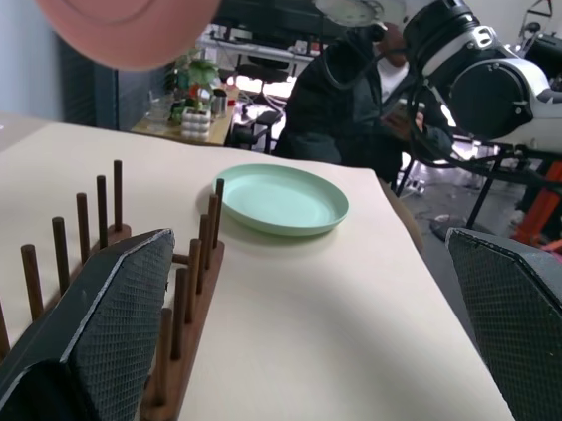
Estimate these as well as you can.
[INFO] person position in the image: (355, 106)
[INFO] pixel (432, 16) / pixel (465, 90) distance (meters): 0.070
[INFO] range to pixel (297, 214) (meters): 0.550
